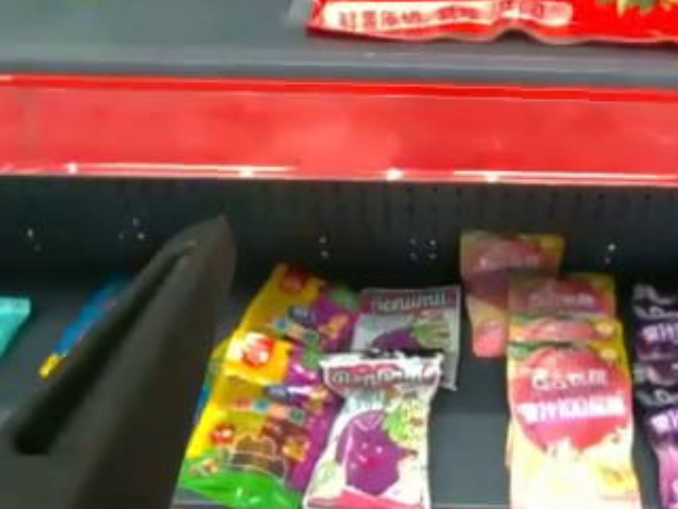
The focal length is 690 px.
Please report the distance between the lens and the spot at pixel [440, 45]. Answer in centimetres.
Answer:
approximately 29.6 centimetres
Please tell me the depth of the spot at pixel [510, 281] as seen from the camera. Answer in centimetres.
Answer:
approximately 71.8 centimetres
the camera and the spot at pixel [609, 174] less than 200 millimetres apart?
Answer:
no
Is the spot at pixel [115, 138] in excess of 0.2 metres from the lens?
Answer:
yes
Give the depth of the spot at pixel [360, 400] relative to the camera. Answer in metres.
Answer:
approximately 0.616 metres
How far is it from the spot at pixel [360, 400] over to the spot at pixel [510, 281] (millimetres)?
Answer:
approximately 214 millimetres
